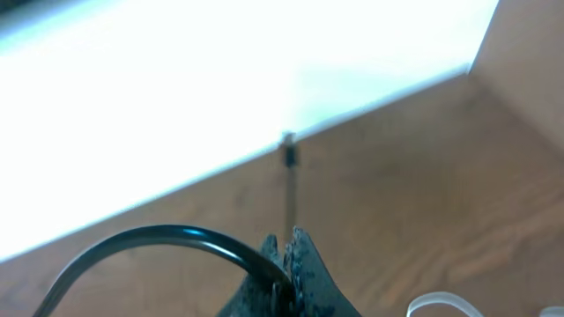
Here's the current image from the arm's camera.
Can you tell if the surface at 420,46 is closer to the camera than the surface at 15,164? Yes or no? No.
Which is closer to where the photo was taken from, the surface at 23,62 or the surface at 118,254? The surface at 23,62.
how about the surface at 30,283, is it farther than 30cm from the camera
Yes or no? Yes.
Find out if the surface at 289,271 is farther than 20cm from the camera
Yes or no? No.
